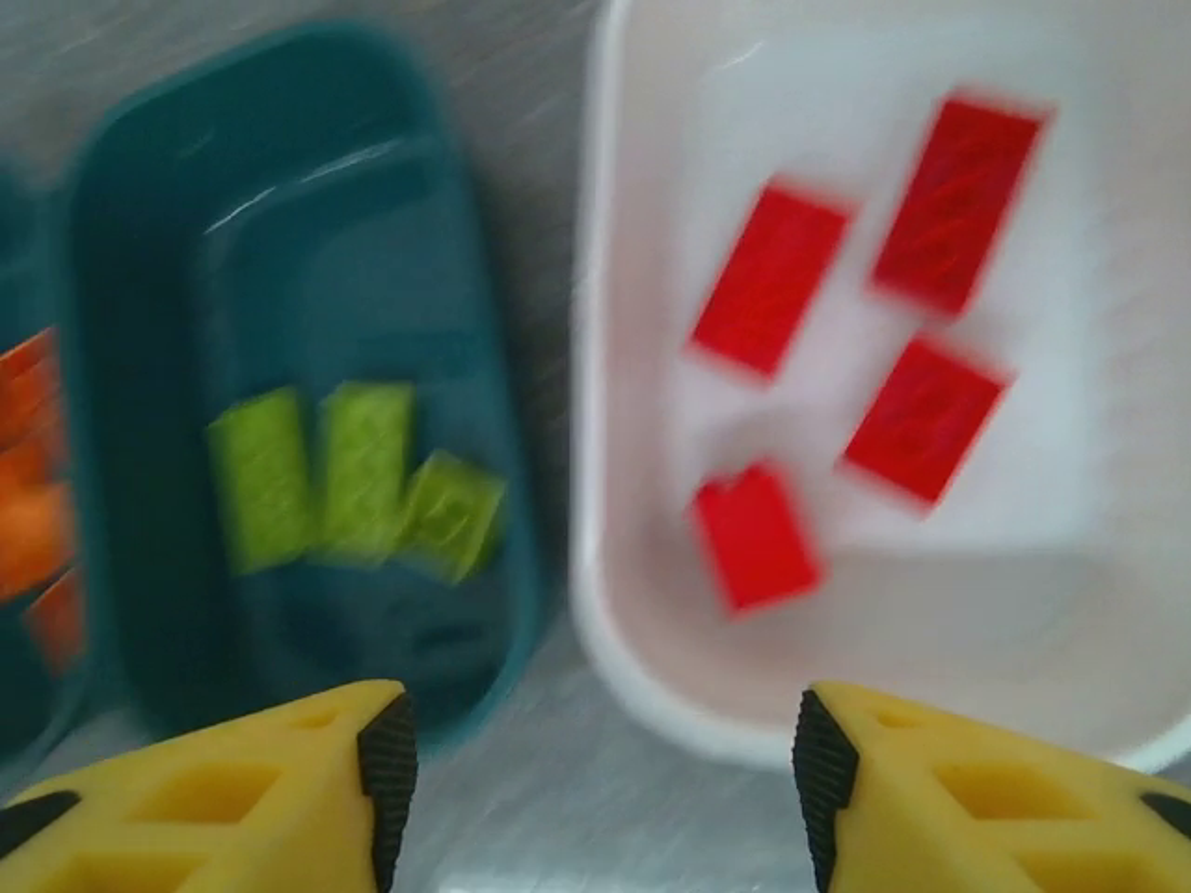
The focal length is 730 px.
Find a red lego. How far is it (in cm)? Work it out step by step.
Location: (784, 252)
Opposite edges: (730, 360), (811, 197)
Size in the image = sqrt((811 - 730)^2 + (360 - 197)^2) = 182 px
Physical size ≈ 5.9 cm
Depth = focal length * physical size / size in the image = 730 * 5.9 / 182 = 23.7 cm
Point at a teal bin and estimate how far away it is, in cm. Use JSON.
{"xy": [270, 227], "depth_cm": 31.5}
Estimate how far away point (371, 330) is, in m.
0.30
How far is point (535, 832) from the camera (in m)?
0.27
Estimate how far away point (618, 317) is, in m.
0.22
